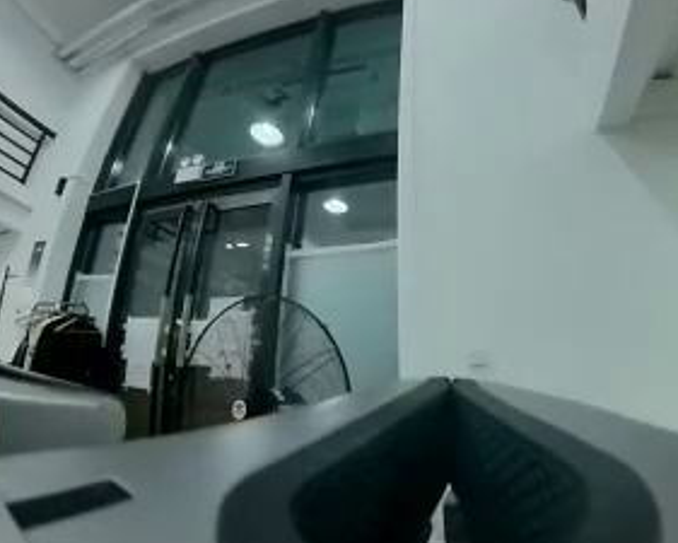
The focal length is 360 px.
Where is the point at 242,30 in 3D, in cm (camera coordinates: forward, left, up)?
(374.5, 126.7, 266.9)

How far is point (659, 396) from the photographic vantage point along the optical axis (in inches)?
45.18

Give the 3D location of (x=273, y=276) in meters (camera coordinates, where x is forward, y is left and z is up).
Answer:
(2.552, 0.438, -0.035)

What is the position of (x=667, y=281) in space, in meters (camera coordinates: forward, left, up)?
(1.224, -1.465, -0.108)

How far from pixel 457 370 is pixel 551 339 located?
456mm

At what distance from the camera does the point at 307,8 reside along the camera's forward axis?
335.0 centimetres

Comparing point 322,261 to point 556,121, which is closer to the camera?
point 556,121

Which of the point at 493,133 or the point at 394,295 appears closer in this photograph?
the point at 493,133

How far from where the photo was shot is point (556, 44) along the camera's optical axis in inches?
70.28

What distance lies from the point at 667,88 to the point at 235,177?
123.27 inches

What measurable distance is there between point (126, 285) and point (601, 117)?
3.862 m

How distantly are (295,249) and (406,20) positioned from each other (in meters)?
1.972

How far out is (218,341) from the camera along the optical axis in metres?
2.650

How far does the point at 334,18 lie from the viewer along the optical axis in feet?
11.097

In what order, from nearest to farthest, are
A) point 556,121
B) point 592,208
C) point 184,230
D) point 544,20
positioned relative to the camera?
1. point 592,208
2. point 556,121
3. point 544,20
4. point 184,230

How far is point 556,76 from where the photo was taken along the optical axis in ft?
5.674

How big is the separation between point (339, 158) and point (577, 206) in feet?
5.464

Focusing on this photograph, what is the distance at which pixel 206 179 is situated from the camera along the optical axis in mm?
3085

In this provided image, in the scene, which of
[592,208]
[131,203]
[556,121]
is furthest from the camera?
[131,203]

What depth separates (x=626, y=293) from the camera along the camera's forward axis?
51.70 inches

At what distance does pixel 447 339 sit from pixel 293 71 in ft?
9.885

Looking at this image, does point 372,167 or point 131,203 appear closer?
point 372,167

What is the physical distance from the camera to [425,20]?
91.56 inches
